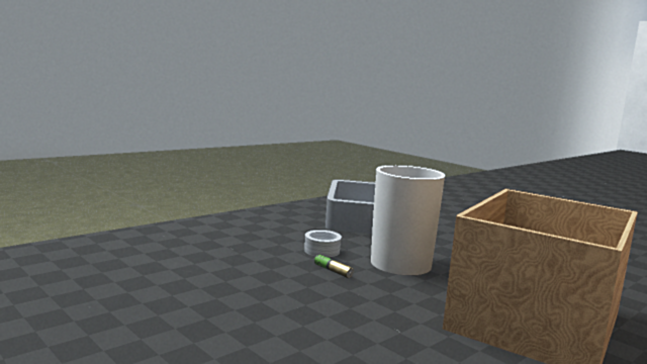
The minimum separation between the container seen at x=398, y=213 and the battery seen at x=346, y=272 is 4 cm.
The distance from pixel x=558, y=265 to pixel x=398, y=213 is 18 cm.
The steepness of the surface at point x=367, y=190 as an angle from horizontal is 90 deg.
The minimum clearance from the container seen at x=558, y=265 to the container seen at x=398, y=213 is 6 cm.
